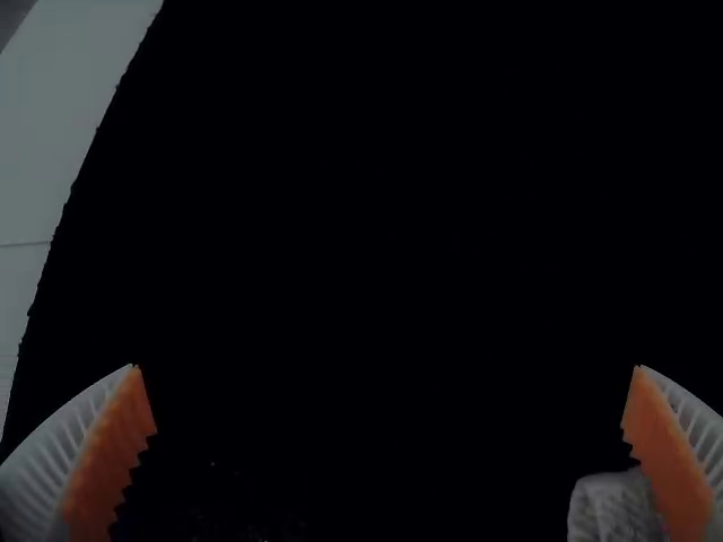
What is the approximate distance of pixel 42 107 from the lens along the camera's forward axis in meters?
0.35

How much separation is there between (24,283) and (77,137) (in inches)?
4.09

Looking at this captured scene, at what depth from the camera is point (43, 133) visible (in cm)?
34.1

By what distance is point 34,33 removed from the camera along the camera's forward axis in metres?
0.42

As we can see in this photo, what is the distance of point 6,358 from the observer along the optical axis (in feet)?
0.86

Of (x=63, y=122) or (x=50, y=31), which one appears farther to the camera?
(x=50, y=31)

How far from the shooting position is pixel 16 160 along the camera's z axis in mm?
333

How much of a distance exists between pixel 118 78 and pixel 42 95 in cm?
7.4

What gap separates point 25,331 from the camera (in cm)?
25.2

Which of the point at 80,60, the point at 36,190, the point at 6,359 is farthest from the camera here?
the point at 80,60

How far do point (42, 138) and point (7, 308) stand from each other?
0.13 meters

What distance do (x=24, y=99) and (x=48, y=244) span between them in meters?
0.16

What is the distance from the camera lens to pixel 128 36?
37.7cm

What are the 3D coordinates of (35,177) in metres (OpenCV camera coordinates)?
(-0.224, -0.065, 0.322)

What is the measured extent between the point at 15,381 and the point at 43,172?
0.15 metres

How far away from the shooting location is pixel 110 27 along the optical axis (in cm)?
39.0

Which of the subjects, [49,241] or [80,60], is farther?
[80,60]

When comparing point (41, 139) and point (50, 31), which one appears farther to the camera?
point (50, 31)

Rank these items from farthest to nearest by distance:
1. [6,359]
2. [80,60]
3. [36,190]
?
[80,60] → [36,190] → [6,359]

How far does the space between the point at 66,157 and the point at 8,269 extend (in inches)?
3.15

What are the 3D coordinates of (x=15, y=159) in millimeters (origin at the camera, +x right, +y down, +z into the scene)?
(-254, -82, 334)

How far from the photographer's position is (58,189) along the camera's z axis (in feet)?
1.03

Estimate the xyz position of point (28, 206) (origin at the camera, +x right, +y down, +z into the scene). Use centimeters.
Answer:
(-22.0, -4.6, 31.1)
